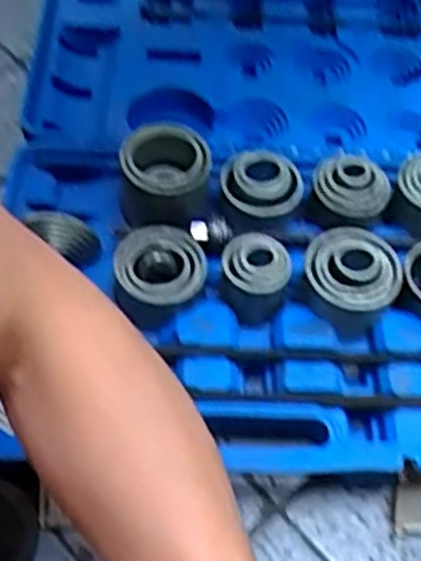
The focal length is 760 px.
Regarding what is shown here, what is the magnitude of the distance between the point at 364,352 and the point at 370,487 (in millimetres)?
130

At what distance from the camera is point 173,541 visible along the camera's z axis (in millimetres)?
339

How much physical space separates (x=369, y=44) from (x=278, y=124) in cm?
18.4

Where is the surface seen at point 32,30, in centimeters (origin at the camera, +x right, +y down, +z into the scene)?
(-21.5, -30.1, 95.7)

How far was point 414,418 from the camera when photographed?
0.651 metres

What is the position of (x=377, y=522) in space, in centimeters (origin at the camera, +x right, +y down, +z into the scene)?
(14.4, 20.8, 63.2)

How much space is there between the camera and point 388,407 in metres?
0.652

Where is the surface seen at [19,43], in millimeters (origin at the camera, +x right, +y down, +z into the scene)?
(-231, -285, 956)

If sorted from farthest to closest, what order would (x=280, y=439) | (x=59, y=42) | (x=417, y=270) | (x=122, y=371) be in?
(x=59, y=42), (x=417, y=270), (x=280, y=439), (x=122, y=371)

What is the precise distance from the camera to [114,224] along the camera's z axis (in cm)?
76.0

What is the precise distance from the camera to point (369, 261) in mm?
701

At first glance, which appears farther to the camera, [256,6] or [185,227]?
[256,6]

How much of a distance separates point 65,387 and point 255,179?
429 mm

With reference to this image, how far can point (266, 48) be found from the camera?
0.941 metres

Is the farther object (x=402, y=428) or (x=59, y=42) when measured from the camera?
(x=59, y=42)

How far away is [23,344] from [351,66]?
69.8 cm

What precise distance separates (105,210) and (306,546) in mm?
376

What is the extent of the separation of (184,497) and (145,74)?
2.221 feet

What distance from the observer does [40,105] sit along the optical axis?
852 millimetres

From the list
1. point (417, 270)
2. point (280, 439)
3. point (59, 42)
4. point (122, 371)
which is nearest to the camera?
point (122, 371)

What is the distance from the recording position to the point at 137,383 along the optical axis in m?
0.372

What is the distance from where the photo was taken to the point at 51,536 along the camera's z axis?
0.613 m

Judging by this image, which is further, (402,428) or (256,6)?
(256,6)
